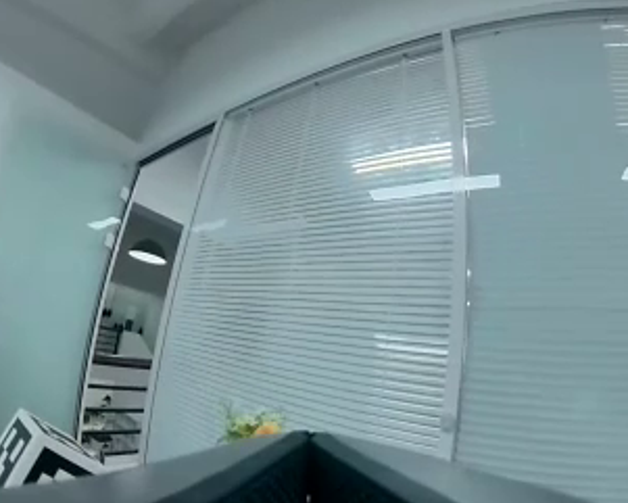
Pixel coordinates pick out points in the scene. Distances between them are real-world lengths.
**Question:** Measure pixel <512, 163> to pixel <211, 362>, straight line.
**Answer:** Roughly 109.8 centimeters.

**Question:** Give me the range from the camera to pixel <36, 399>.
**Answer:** Its depth is about 134.6 centimeters.

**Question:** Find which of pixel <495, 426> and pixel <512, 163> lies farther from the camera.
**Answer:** It would be pixel <512, 163>.

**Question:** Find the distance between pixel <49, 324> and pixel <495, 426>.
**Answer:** The distance is about 216.2 centimeters.

